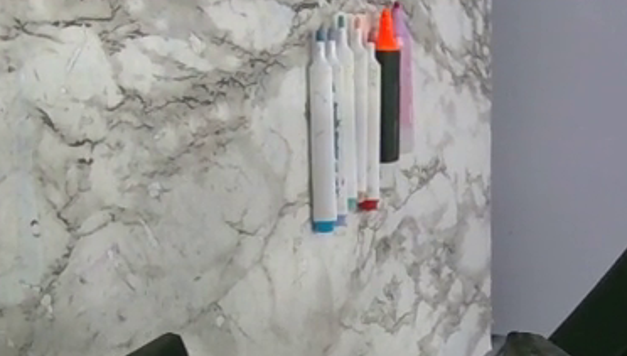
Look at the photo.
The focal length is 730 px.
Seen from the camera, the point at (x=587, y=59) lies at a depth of 74.7 centimeters.
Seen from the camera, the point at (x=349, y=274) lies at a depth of 46.2 centimeters.
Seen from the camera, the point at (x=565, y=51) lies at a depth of 75.7 centimeters.
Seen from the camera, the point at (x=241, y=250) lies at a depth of 35.7 centimeters.
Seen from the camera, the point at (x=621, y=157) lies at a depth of 73.7 centimeters.
